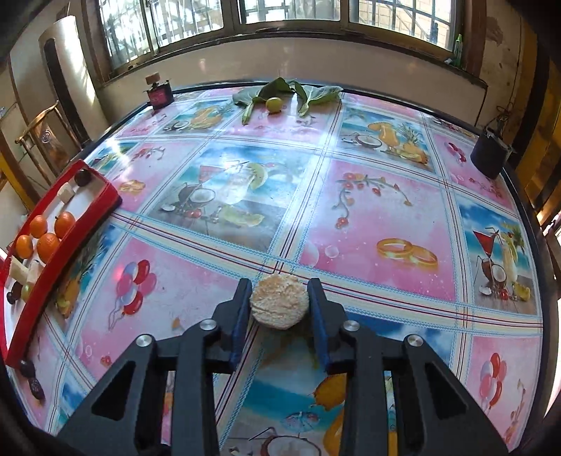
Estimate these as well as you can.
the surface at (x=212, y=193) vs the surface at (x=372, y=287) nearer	The surface at (x=372, y=287).
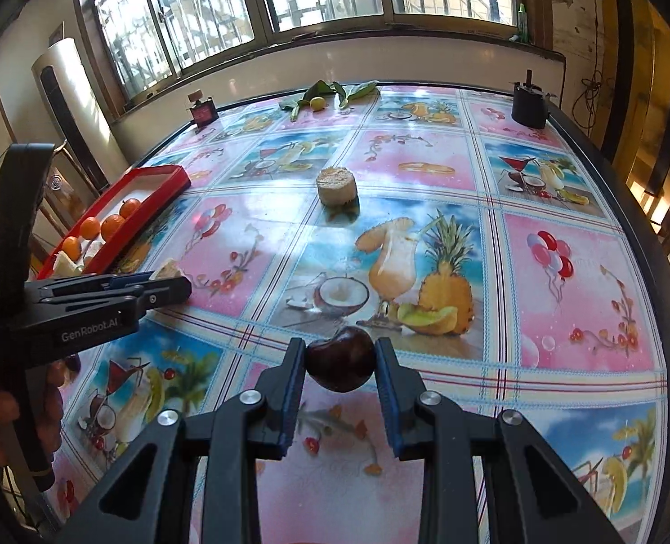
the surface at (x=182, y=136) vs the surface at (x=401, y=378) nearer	The surface at (x=401, y=378).
